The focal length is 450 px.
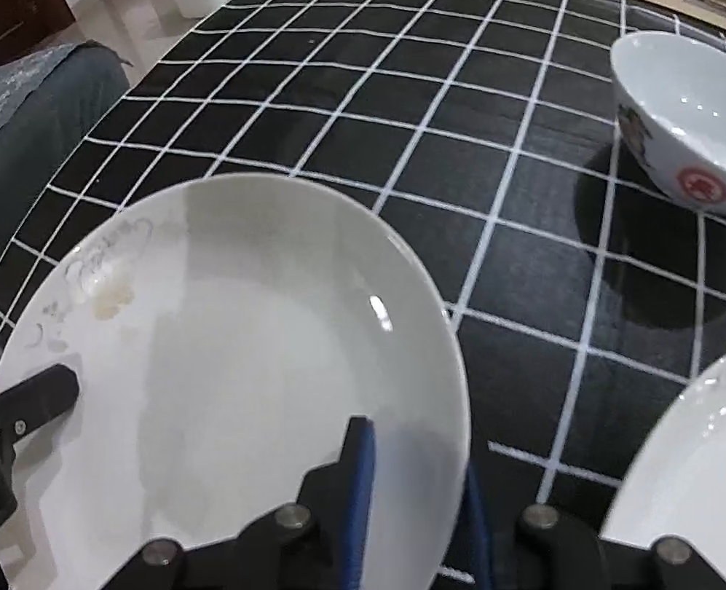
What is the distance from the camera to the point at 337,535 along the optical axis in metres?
0.074

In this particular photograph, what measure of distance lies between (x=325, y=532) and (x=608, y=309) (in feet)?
0.461

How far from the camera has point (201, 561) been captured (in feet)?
0.223

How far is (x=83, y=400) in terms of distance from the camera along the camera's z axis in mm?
151

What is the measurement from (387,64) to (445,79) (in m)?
0.041

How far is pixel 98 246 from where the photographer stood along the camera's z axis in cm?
16.0

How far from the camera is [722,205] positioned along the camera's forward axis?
5.48 inches

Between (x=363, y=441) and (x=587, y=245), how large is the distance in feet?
0.434

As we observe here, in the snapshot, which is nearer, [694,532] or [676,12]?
[694,532]

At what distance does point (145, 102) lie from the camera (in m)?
0.288

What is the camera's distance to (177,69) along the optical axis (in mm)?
304

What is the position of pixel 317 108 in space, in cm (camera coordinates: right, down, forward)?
(-2.8, -10.8, 24.3)

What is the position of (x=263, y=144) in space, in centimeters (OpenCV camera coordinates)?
(-5.7, -8.3, 23.4)

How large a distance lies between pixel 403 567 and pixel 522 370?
0.085 m

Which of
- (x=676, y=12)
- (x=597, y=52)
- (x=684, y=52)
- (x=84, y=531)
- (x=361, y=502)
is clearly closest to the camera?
(x=361, y=502)

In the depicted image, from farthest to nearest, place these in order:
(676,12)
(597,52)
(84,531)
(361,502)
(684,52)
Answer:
(676,12)
(597,52)
(684,52)
(84,531)
(361,502)

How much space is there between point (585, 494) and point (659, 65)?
0.208m

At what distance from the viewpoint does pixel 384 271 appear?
0.137 m

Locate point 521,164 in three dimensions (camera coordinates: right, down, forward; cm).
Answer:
(7.5, -6.4, 20.0)

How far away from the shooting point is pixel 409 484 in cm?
11.6

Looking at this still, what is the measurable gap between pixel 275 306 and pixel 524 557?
4.70 inches

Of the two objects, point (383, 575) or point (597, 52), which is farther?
point (597, 52)

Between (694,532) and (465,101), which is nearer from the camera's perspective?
(694,532)
